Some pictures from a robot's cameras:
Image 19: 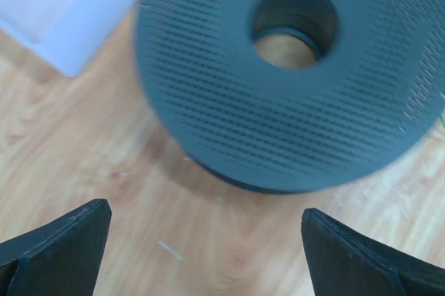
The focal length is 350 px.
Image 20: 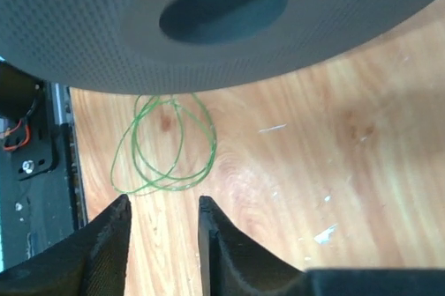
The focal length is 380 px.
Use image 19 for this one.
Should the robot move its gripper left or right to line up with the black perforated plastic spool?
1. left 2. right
2
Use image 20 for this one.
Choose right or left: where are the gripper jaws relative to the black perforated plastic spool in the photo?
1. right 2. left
1
